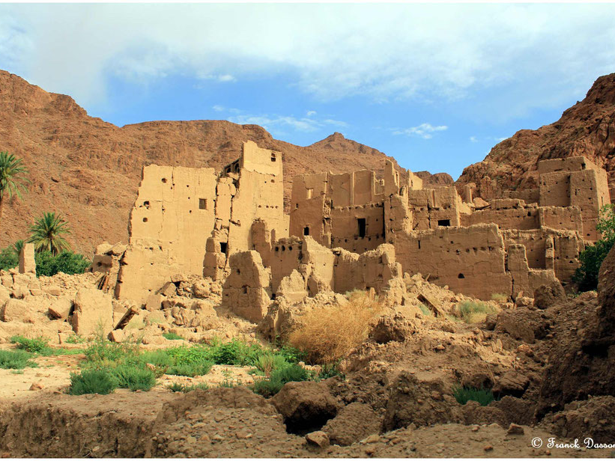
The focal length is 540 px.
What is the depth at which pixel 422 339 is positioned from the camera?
31.0ft

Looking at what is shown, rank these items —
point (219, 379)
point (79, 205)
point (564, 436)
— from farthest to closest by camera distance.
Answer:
point (79, 205) > point (219, 379) > point (564, 436)

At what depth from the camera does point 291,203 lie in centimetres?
2934

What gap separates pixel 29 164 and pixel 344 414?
72.9 m

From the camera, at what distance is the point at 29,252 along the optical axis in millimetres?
20903

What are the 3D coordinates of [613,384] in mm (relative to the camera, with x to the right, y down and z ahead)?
(2723, 1368, 4841)

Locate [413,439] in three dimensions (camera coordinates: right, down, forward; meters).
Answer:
(0.96, 1.89, 4.90)

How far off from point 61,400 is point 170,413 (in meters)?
2.22

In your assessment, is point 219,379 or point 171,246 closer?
point 219,379

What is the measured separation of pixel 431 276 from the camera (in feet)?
67.3

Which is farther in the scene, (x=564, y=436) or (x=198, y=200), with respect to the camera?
(x=198, y=200)

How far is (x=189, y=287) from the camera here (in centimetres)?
1945

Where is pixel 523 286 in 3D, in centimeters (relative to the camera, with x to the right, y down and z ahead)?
(748, 193, 1881)

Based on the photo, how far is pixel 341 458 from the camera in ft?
15.5

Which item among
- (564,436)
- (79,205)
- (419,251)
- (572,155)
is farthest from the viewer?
(79,205)

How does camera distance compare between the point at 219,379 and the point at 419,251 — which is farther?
the point at 419,251

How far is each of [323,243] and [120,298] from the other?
11473mm

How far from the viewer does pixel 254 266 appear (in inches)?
629

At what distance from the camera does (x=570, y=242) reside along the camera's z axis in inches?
841

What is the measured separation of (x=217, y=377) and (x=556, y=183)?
2605cm

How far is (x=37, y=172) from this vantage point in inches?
2633

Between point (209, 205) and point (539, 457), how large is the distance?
74.1 feet

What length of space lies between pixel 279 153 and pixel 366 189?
5.12m
